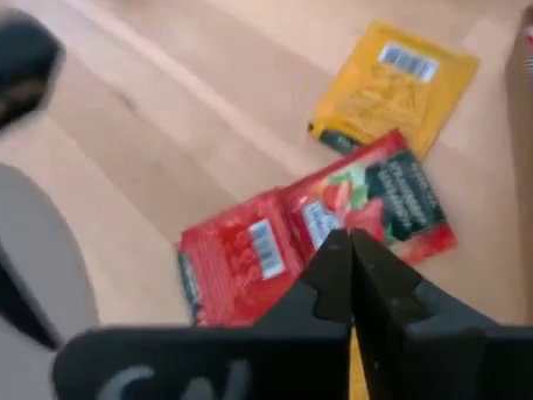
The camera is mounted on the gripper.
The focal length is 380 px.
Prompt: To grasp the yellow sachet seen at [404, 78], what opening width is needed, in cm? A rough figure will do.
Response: 6 centimeters.

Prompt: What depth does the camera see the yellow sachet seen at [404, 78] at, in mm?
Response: 202 millimeters.

